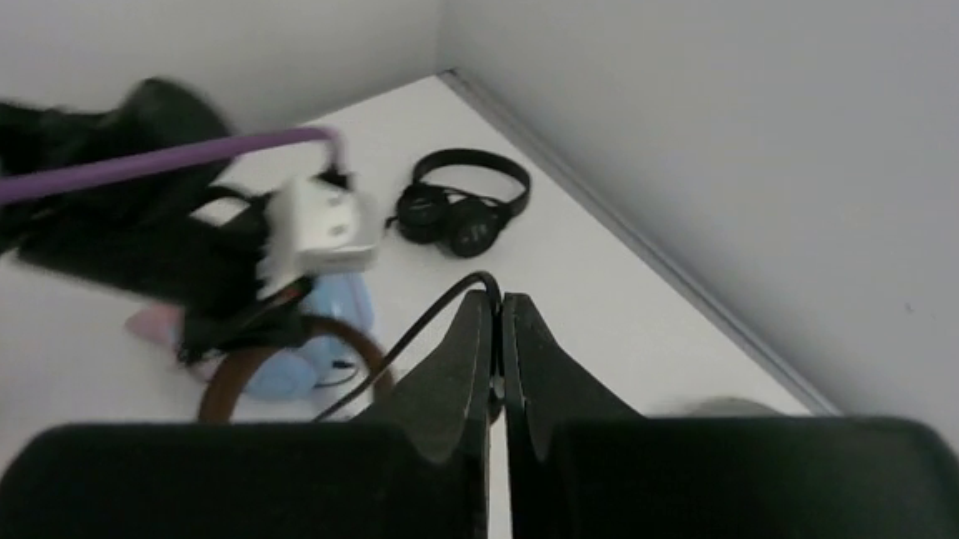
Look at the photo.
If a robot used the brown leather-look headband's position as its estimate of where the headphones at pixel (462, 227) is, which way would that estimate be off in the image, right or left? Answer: left
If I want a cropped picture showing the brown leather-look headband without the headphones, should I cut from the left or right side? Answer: right
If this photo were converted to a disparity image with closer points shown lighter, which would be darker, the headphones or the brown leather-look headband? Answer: the headphones
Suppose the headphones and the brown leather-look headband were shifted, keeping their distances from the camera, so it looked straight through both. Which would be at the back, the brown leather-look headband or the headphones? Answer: the headphones
